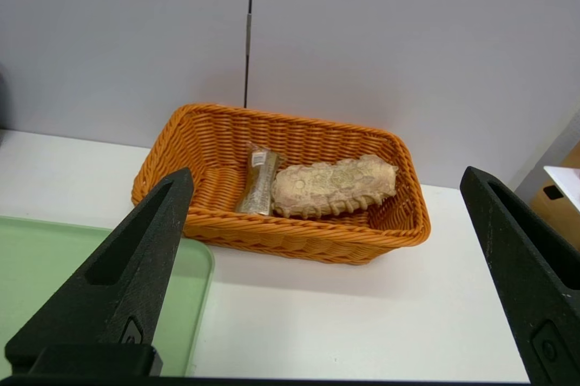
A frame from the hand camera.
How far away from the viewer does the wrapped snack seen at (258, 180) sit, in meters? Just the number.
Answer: 0.414
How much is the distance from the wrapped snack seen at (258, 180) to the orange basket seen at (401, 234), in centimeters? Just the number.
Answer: 17.3
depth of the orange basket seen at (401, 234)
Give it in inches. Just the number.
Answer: 13.2
